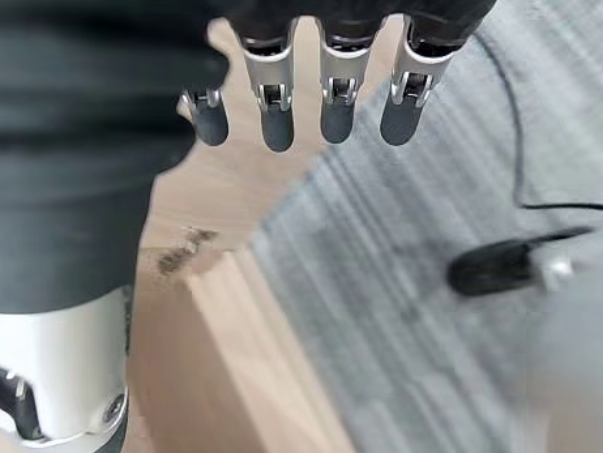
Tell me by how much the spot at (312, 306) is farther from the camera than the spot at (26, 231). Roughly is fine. 66 cm
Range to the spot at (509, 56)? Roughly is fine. 61 cm
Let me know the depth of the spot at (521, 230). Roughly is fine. 59 cm
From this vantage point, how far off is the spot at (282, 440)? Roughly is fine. 64 cm
